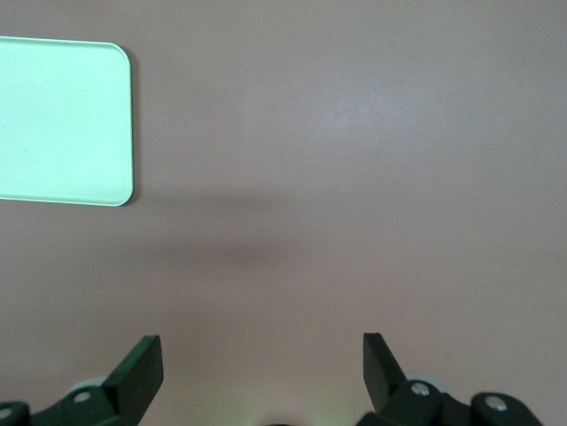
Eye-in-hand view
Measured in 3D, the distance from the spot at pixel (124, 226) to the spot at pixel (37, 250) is 175 millimetres.
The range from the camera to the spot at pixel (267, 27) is 538 millimetres.
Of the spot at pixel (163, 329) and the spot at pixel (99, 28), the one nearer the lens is the spot at pixel (99, 28).
